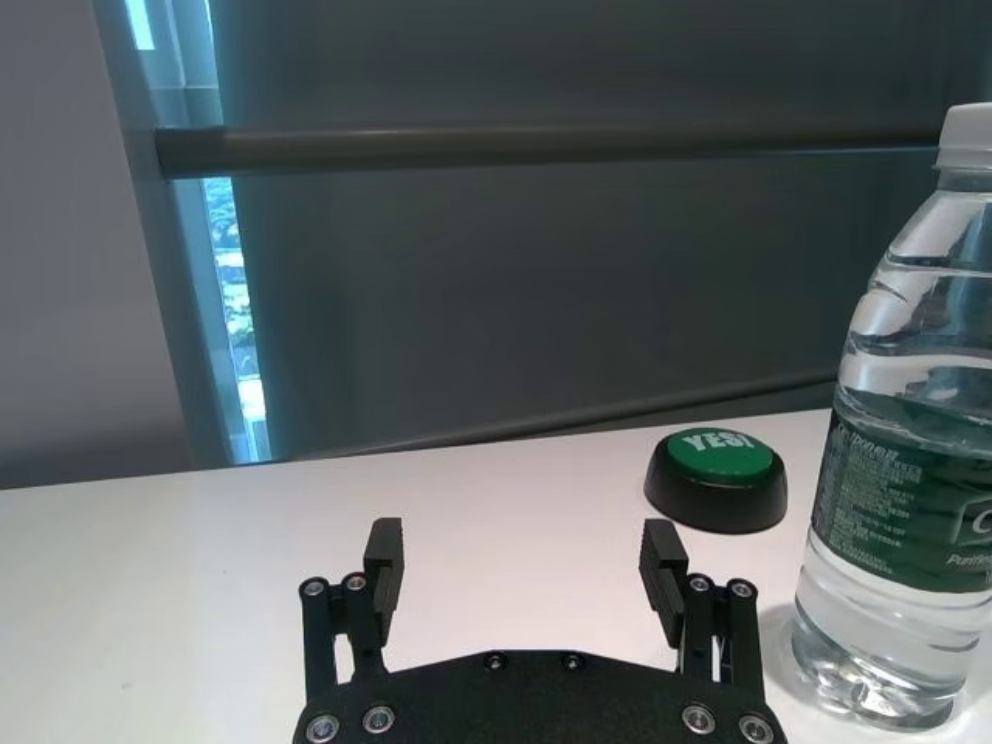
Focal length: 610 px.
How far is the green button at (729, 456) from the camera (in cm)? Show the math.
Real size ≈ 6.0 cm
Edge pixels: (666, 448), (772, 463)
Size in pixels = √((772 - 666)² + (463 - 448)²) = 107 px
Depth = focal length × real size / size in pixels = 610 × 6.0 / 107 = 34.2 cm
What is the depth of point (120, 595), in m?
0.31
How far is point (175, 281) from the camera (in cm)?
50.6
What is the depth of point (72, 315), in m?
0.42
